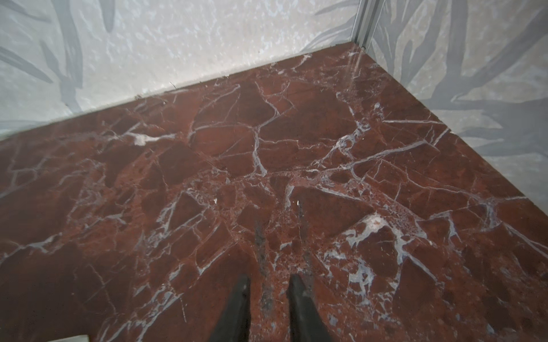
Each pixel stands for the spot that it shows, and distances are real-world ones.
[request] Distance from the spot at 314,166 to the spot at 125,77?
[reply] ~37.9 cm
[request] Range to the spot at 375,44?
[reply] ~42.3 cm
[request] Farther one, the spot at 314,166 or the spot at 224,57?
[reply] the spot at 224,57
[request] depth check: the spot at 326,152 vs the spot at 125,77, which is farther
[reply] the spot at 125,77
